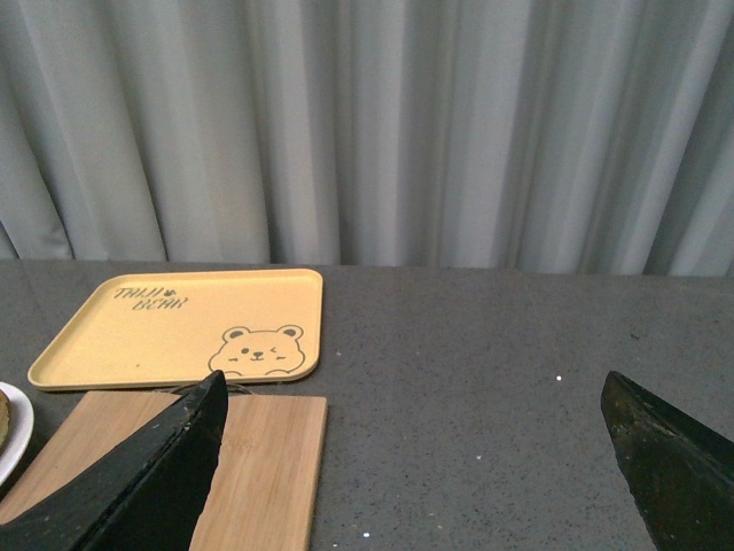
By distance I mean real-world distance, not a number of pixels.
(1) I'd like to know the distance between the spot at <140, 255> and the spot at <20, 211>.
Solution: 17.5 centimeters.
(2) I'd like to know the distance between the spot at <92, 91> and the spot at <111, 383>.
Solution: 37.1 centimeters.
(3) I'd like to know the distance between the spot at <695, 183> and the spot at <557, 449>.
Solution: 47.2 centimeters.
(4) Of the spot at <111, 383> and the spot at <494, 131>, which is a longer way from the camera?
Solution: The spot at <494, 131>.
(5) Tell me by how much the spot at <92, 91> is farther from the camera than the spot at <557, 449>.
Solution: 16.3 centimeters.
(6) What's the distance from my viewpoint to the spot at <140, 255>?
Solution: 72.0 centimeters.
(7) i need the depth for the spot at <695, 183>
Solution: 63.9 centimeters.
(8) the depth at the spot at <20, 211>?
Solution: 67.1 centimeters.
